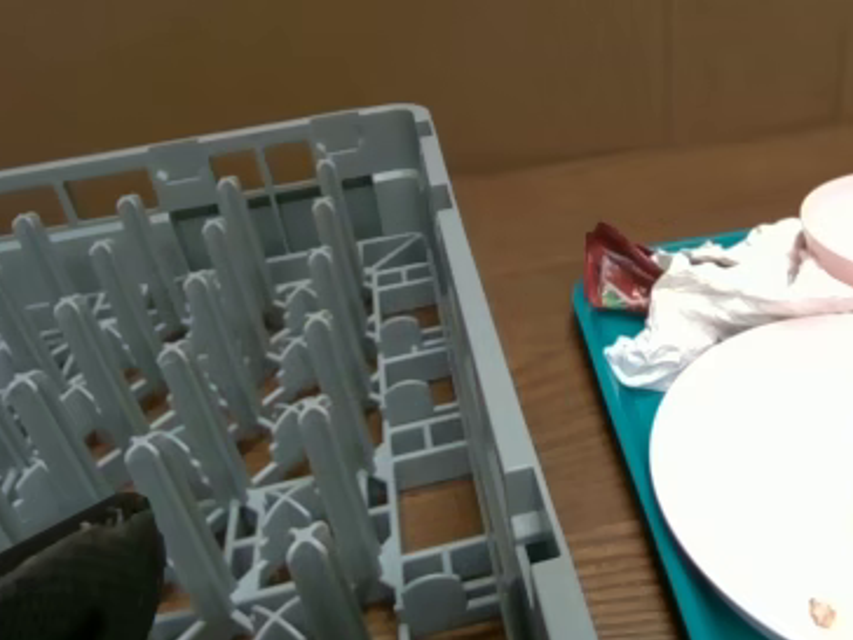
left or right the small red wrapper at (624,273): Right.
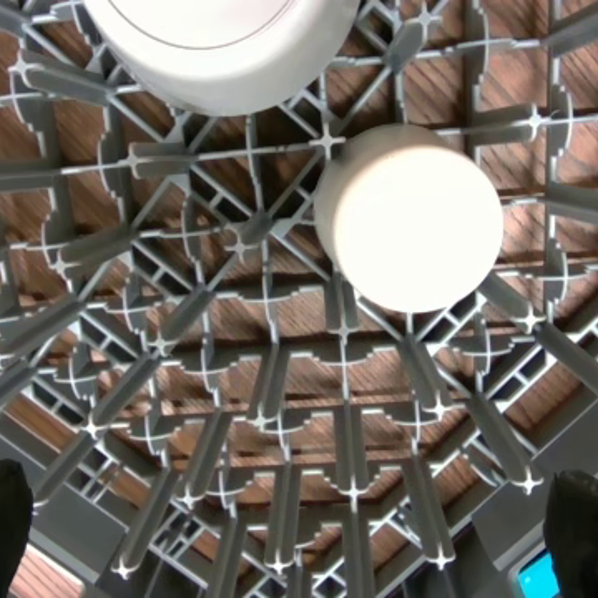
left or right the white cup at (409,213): Right.
